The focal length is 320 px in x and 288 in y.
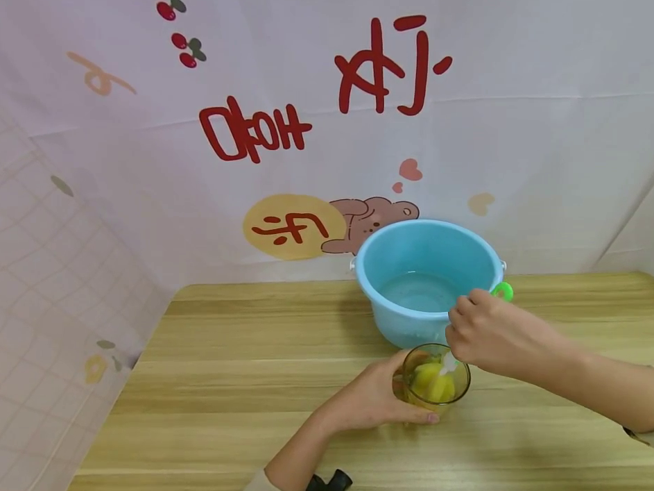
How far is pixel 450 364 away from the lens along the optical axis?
0.389m

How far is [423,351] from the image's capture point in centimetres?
43.2

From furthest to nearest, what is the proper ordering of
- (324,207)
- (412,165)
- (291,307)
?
(291,307), (324,207), (412,165)

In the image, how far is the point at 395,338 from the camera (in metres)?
0.516

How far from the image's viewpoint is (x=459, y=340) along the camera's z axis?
0.998 feet

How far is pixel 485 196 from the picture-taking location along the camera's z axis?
0.514 meters

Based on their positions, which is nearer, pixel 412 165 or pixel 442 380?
pixel 442 380

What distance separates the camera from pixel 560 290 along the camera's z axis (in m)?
0.607

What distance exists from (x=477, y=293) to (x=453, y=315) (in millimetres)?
39

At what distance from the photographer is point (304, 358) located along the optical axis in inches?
22.92

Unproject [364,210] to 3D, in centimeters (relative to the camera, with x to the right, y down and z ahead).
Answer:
(6.6, -6.9, 56.9)

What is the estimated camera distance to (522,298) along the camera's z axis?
607mm

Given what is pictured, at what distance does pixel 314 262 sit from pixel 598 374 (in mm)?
503

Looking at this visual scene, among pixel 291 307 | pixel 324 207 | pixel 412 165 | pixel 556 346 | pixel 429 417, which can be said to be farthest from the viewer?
pixel 291 307

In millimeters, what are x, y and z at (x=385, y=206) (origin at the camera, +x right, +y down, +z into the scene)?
(102, -75, 562)

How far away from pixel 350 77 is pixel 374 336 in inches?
18.05

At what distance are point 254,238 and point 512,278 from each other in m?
0.542

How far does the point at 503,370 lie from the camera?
0.932 ft

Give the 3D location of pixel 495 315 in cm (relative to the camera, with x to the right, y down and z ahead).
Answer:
(15.5, 7.2, 28.1)

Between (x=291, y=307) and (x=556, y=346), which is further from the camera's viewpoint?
(x=291, y=307)

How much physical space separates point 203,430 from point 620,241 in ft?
2.614

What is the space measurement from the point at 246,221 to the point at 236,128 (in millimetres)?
189

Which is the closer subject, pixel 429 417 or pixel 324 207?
pixel 429 417
